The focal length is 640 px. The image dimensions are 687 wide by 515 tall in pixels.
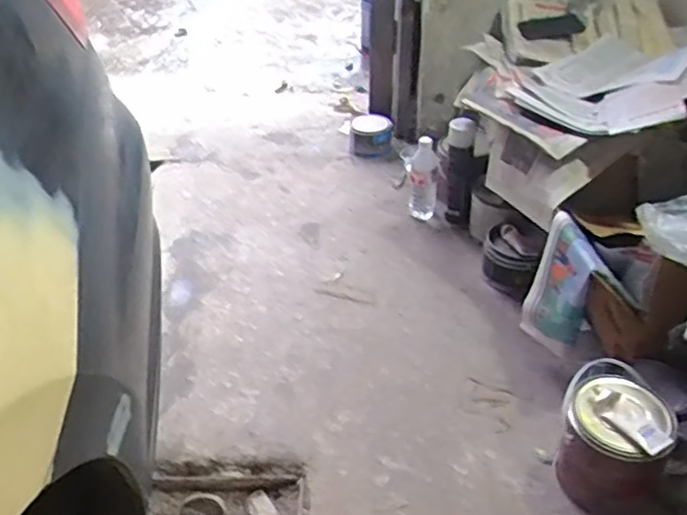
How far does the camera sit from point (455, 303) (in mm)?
1440

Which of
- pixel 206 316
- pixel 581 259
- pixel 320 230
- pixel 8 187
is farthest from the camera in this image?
pixel 320 230

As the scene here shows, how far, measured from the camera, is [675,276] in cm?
106.2

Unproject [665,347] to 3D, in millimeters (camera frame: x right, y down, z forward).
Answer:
(580, 160, 1171)

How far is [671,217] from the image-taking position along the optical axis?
3.462 feet

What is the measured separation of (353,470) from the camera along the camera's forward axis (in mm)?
1116

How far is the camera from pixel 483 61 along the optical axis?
1543 mm

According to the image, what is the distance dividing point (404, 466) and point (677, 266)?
56.1 cm

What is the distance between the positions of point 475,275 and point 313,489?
654 millimetres

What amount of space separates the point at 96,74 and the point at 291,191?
1092mm

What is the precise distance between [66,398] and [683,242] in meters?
0.90

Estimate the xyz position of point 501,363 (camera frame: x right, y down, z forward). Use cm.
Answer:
(31.5, 21.1, 129.3)

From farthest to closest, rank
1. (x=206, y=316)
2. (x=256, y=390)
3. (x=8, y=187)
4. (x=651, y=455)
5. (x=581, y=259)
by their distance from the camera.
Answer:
(x=206, y=316), (x=256, y=390), (x=581, y=259), (x=651, y=455), (x=8, y=187)

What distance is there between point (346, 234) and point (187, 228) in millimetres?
420

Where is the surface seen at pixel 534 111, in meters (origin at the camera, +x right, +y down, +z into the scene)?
(0.408, -0.313, 1.358)

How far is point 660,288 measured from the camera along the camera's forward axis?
1.09 meters

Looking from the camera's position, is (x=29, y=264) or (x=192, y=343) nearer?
(x=29, y=264)

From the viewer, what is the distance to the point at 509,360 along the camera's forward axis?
1.29 metres

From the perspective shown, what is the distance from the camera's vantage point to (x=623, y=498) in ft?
3.46

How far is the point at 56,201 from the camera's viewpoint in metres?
0.52

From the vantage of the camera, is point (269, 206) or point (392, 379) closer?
point (392, 379)

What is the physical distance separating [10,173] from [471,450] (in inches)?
36.47
